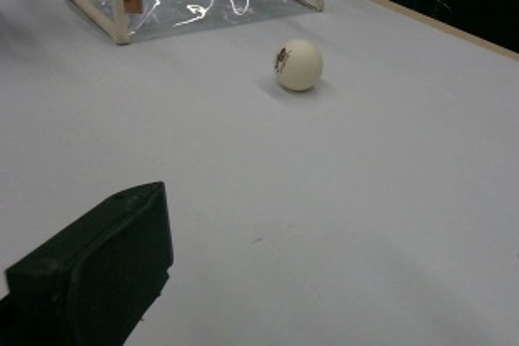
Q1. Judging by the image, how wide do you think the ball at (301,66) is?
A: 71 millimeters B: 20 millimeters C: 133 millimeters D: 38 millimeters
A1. D

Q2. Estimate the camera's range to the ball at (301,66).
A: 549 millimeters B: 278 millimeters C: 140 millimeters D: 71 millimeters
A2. B

